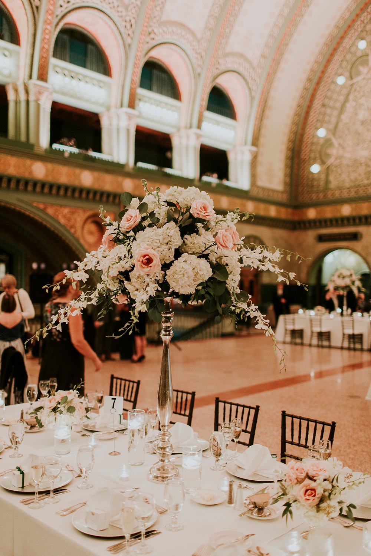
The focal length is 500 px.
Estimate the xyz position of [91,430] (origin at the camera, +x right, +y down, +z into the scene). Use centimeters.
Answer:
(-57, 93, 304)

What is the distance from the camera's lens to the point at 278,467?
243 cm

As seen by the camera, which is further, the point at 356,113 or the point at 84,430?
the point at 356,113

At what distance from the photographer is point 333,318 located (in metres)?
12.8

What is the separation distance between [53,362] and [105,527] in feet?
9.13

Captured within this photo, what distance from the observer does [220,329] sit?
49.7ft

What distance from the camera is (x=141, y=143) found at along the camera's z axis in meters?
16.7

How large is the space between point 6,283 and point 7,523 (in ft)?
11.8

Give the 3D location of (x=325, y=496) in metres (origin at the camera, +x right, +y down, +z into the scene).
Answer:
(0.47, 0.73, 1.66)

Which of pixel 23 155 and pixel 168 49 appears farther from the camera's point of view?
pixel 168 49

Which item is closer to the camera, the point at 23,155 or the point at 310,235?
the point at 23,155

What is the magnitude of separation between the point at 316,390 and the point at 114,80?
404 inches

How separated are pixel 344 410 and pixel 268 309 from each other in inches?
447

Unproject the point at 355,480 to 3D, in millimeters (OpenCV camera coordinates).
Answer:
(668, 792, 1956)

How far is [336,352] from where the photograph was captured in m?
11.9

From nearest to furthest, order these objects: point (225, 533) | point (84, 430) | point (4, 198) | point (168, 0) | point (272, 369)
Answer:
1. point (225, 533)
2. point (84, 430)
3. point (272, 369)
4. point (4, 198)
5. point (168, 0)

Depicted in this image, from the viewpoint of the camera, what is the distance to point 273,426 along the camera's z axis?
18.7 feet

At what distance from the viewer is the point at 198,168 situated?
16.1 meters

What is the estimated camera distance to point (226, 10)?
14.9m

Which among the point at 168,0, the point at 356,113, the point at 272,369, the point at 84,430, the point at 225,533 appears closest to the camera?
the point at 225,533

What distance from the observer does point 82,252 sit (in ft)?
42.3

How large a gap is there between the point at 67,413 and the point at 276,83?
1718 centimetres

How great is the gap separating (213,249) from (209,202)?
226 millimetres
